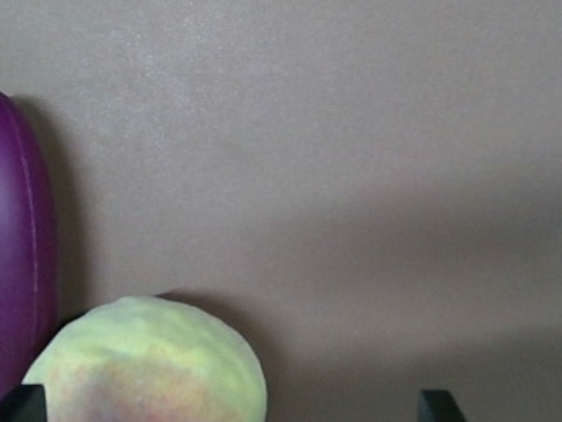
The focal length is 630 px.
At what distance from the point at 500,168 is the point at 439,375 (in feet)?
0.245

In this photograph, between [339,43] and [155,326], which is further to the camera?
[339,43]

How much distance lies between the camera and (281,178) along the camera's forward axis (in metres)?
0.222

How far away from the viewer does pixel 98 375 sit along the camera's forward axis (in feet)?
0.557

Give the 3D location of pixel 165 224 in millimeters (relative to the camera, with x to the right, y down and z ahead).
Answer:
(-42, 4, 228)

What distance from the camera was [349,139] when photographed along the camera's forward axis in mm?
218

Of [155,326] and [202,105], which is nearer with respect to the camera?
[155,326]

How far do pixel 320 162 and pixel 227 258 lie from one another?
4.8cm

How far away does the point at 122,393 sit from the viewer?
167 millimetres

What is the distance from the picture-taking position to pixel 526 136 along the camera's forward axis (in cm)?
21.2

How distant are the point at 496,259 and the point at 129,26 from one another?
6.02 inches

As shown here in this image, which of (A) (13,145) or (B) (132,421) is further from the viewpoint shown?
(A) (13,145)

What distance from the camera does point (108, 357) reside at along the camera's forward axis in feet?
0.565

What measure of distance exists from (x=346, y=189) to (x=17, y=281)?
0.112 meters

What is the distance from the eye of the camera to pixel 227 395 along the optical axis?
178 mm

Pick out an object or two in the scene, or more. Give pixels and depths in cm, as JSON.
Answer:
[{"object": "peach", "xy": [145, 421], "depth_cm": 16.6}]

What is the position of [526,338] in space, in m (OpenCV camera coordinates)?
(0.084, 0.043, 0.218)

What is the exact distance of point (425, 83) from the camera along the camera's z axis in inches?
8.42
